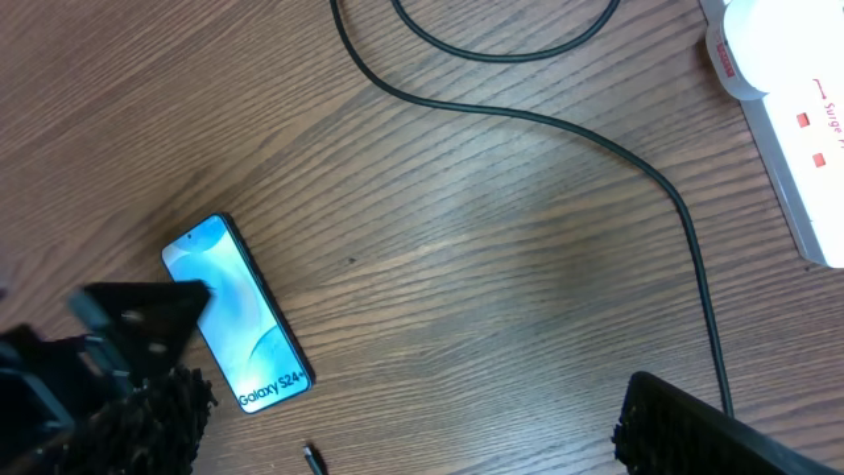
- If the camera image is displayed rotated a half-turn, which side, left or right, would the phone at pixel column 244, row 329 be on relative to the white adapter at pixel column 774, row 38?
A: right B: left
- A
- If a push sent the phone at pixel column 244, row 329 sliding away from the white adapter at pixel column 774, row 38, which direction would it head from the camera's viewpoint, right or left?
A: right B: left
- B
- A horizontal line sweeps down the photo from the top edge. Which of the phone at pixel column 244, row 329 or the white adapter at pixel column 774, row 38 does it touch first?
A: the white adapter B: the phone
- A
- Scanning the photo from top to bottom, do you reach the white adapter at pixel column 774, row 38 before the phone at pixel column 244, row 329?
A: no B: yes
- B
